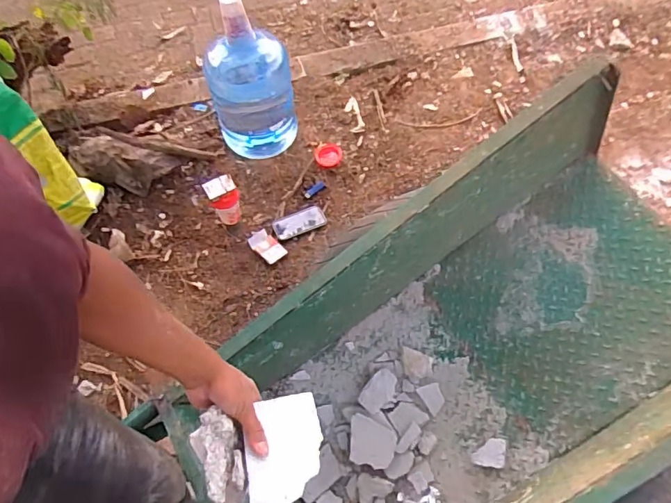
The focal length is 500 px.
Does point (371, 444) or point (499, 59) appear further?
point (499, 59)

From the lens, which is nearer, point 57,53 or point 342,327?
point 342,327

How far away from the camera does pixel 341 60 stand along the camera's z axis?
2.018 metres

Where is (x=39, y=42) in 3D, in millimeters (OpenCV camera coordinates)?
(-1185, -836, 2010)

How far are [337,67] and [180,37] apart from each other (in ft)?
2.899

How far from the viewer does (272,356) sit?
1.072 meters

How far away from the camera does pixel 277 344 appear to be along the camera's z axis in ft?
3.411

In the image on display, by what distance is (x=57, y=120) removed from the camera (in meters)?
2.054

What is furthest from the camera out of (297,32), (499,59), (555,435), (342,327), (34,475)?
(297,32)

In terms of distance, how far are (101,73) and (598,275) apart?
2.217 meters

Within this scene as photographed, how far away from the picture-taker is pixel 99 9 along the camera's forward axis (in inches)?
59.77

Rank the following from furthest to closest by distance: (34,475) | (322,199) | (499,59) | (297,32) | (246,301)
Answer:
1. (297,32)
2. (499,59)
3. (322,199)
4. (246,301)
5. (34,475)

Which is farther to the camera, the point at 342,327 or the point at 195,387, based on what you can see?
the point at 342,327

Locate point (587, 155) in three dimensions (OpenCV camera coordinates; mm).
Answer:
(576, -218, 1145)

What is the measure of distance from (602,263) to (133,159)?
4.788ft

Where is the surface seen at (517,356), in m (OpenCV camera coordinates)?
(0.397, 0.229, 1.093)

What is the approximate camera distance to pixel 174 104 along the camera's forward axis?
6.594ft

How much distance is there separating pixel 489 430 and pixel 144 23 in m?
2.410

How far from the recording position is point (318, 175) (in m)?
1.745

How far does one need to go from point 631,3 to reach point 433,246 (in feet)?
5.676

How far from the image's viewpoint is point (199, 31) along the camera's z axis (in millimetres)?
2391

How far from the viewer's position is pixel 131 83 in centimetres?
226.3

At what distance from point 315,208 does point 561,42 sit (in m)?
1.228
